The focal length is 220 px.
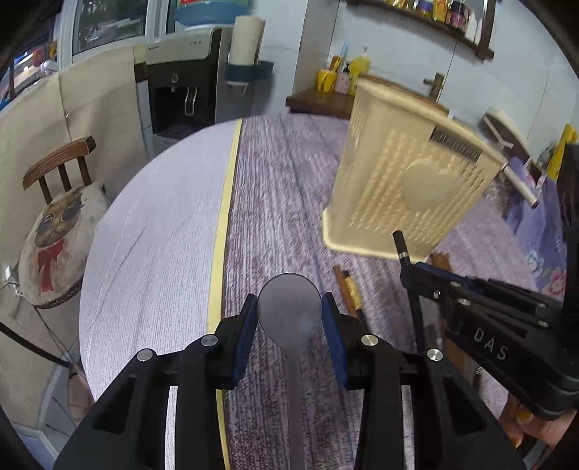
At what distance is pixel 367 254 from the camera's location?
222 millimetres

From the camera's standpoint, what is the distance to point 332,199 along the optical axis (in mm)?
223

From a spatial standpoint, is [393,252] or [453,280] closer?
[453,280]

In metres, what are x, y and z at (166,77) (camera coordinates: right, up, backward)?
(-0.411, 0.549, -0.495)

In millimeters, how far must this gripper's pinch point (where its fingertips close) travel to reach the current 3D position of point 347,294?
78

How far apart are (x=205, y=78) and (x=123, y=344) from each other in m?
0.675

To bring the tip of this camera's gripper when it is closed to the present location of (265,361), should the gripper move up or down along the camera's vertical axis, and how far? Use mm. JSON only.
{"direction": "down", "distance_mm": 51}

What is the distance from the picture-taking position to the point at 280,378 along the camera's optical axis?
13.8 cm

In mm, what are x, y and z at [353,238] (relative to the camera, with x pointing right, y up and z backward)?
(61, 5, -210)

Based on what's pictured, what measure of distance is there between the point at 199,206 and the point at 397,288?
0.756 feet

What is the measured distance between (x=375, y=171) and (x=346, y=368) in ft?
0.438

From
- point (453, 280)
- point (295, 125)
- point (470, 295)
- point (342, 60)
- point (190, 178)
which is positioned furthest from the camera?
point (342, 60)

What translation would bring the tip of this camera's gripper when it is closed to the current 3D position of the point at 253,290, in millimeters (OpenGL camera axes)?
(-30, -5, -50)

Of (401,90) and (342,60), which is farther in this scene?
(342,60)

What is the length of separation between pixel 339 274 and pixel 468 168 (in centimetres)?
15.1

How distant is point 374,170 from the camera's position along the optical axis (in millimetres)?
148

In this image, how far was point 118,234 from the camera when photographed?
190 mm

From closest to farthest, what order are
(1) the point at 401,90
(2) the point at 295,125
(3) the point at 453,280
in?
(3) the point at 453,280
(2) the point at 295,125
(1) the point at 401,90

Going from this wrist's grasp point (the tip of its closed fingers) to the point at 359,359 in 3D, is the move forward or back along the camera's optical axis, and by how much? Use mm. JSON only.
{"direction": "back", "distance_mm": 60}

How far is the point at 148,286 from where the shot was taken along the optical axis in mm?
164

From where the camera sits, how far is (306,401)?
0.420 feet

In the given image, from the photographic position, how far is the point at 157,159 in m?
0.290

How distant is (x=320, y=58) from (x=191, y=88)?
1.937 ft

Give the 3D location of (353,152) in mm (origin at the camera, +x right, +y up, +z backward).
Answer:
(48, 69, -154)

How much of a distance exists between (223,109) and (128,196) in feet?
1.778

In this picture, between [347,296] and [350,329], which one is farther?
[347,296]

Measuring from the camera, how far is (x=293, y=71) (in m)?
0.623
